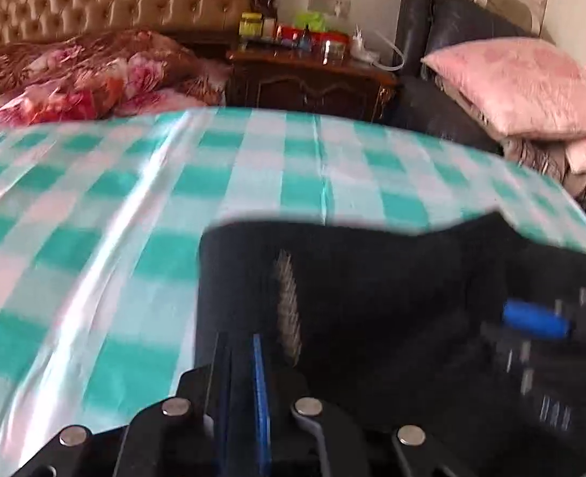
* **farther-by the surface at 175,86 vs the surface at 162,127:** 43.8 centimeters
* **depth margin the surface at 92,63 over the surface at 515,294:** 52.6 centimeters
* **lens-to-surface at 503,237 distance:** 31.2 centimeters
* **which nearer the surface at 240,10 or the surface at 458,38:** the surface at 458,38
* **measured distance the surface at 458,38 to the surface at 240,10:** 85.1 centimeters
